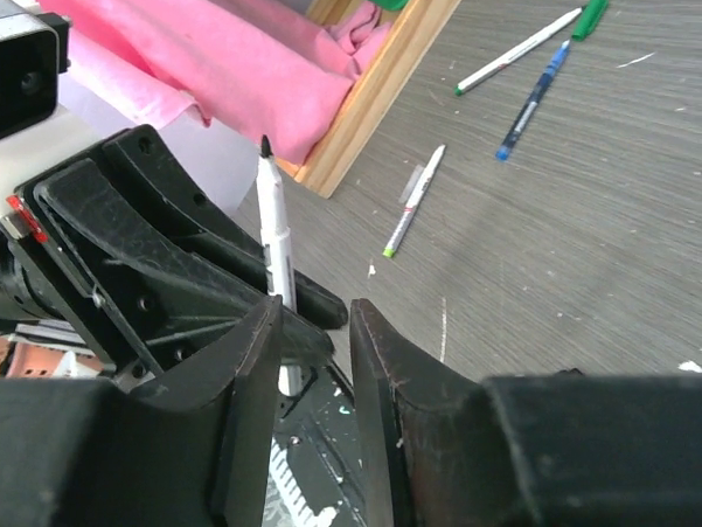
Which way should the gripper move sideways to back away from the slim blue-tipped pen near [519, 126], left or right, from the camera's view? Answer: Left.
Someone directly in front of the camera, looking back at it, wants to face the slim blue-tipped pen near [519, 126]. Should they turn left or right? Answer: Left.
